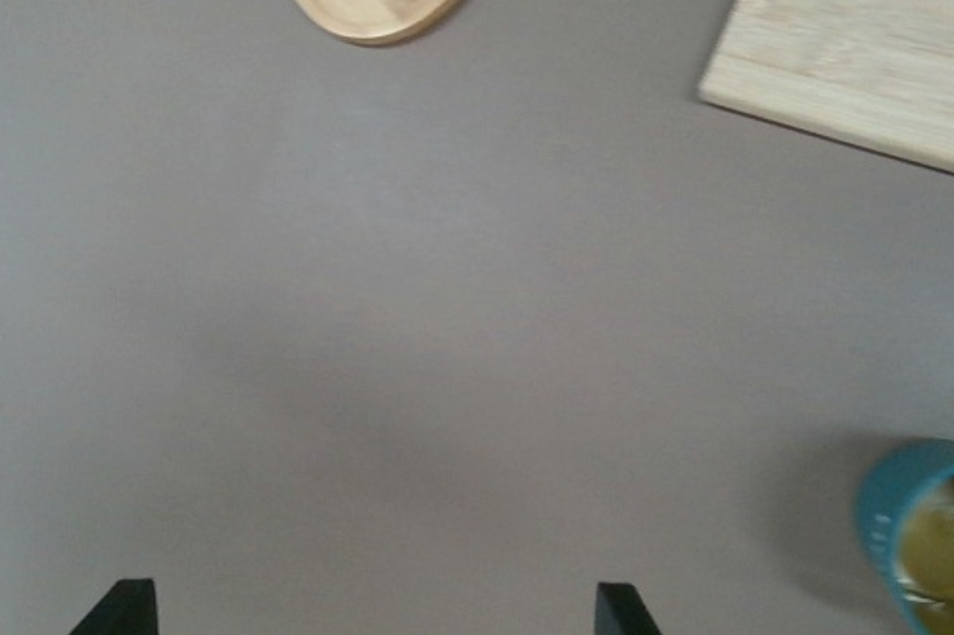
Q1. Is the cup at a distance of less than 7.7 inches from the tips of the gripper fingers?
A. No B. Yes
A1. A

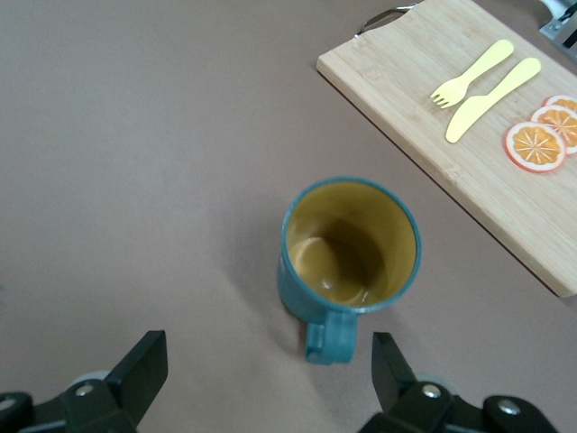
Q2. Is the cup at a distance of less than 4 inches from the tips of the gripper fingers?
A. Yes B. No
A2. B

